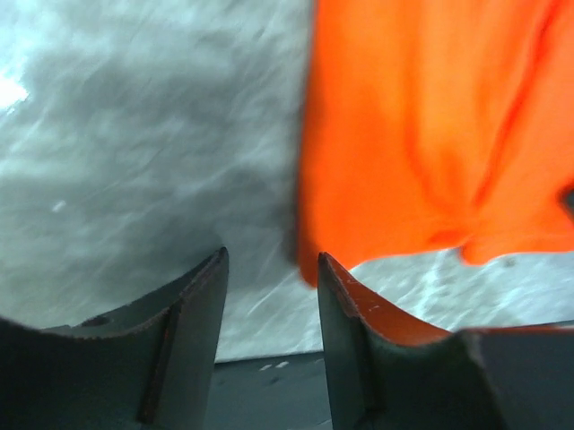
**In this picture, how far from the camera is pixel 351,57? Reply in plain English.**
Seen from the camera, pixel 351,57 lies at a depth of 0.128 meters.

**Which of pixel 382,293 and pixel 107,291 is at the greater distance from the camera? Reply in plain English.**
As for pixel 382,293 and pixel 107,291, the farther away is pixel 382,293.

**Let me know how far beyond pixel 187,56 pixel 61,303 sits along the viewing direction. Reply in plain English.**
The distance from the camera to pixel 61,303 exceeds that to pixel 187,56 by 0.022 meters.

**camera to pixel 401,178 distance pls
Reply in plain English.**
The camera is separated from pixel 401,178 by 0.167 meters.

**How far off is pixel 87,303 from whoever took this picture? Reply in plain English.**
The depth of pixel 87,303 is 0.136 meters.

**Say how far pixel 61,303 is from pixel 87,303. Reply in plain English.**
The Euclidean distance from pixel 61,303 to pixel 87,303 measures 0.009 meters.

